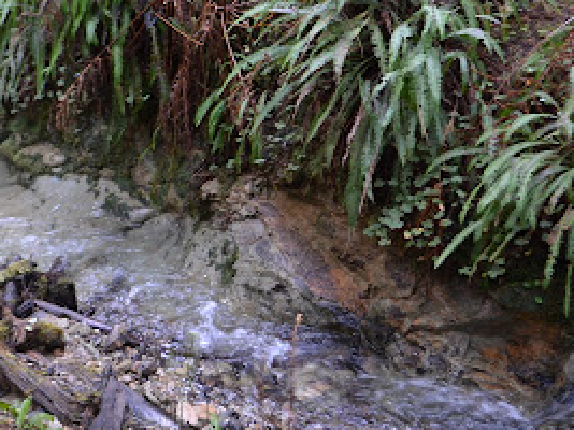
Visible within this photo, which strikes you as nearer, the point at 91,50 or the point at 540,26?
the point at 540,26

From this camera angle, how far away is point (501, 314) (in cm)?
369

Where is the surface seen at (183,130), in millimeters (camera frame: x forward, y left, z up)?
(4513, 634, 522)

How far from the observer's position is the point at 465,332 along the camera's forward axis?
3746mm

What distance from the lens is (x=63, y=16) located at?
15.4 feet

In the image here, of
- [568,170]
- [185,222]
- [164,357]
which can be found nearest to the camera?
[568,170]

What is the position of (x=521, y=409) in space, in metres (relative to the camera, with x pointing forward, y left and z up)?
(3.54, -1.03, -0.85)

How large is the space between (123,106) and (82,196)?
2.26ft

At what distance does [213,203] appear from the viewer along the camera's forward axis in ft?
14.5

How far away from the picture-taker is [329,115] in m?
3.79

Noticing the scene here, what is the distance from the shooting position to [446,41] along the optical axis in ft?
12.3

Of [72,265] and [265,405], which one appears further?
[72,265]

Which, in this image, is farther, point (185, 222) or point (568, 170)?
point (185, 222)

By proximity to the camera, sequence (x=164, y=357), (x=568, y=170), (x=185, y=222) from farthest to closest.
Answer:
(x=185, y=222) > (x=164, y=357) > (x=568, y=170)

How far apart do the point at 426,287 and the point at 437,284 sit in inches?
2.1

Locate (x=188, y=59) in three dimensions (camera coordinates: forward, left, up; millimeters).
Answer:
(4263, 578, 908)

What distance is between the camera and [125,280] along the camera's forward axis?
14.3 ft

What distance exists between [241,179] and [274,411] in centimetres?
139

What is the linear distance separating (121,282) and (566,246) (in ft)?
7.82

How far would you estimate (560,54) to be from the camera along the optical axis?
3.49m

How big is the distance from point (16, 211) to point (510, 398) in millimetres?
3249

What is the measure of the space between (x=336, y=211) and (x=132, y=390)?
139 cm

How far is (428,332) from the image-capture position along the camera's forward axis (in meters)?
3.79
